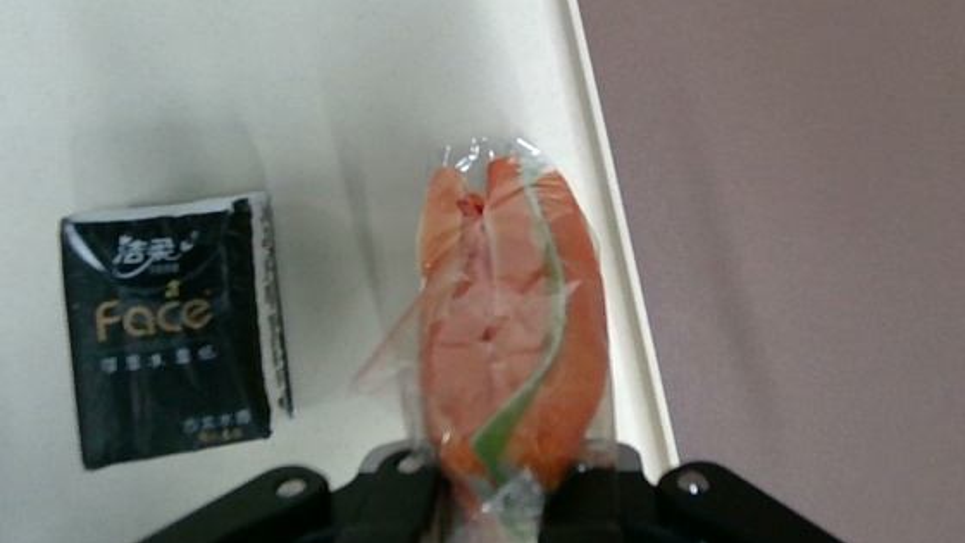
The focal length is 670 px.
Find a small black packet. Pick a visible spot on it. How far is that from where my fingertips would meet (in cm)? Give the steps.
Where the fingertips would meet: at (517, 406), depth: about 15.5 cm
Small black packet: at (169, 285), depth: about 19.2 cm
Ahead = object depth - fingertip depth = 19.2 - 15.5 = 3.7 cm
Right of the fingertips: about -10.4 cm
Down from the fingertips: about -2.2 cm
Total distance = sqrt(ahead^2 + right^2 + down^2) = sqrt(3.7^2 + (-10.4)^2 + (-2.2)^2) = 11.3 cm
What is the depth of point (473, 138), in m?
0.231
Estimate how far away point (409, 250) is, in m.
0.227
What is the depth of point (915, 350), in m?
0.247
